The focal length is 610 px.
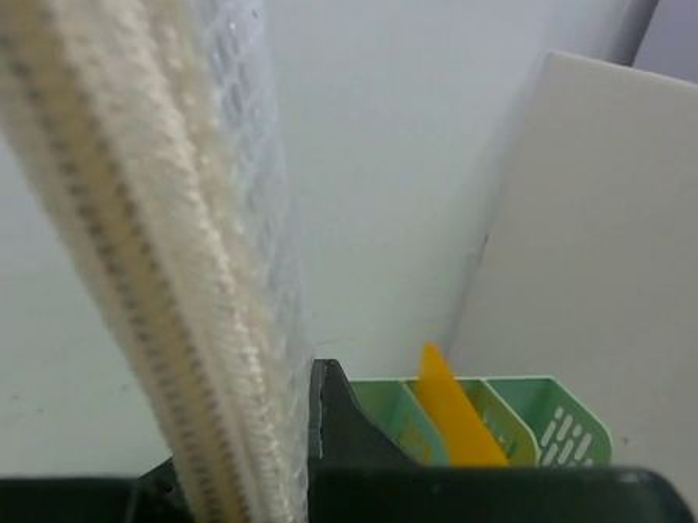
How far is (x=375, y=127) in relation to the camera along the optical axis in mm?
651

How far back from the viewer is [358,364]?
818mm

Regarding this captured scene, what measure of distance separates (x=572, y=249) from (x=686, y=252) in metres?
0.13

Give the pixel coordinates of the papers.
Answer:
(153, 219)

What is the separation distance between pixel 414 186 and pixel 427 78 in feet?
0.41

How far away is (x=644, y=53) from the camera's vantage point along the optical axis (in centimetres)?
76.5

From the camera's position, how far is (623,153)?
0.72 metres

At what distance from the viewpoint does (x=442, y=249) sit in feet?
2.69

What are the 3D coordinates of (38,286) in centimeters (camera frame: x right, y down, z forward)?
(-25.3, 2.0, 48.6)

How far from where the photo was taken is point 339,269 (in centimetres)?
71.2

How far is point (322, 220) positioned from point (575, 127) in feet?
1.11

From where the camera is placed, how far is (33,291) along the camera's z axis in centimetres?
48.5

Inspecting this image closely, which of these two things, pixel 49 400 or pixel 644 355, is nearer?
pixel 49 400

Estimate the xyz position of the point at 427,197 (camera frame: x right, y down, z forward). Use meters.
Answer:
(0.094, -0.077, 0.753)

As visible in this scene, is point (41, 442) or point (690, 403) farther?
point (690, 403)

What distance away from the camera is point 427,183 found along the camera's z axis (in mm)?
741

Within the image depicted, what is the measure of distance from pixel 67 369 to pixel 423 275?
46.1cm

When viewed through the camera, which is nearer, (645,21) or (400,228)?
(400,228)
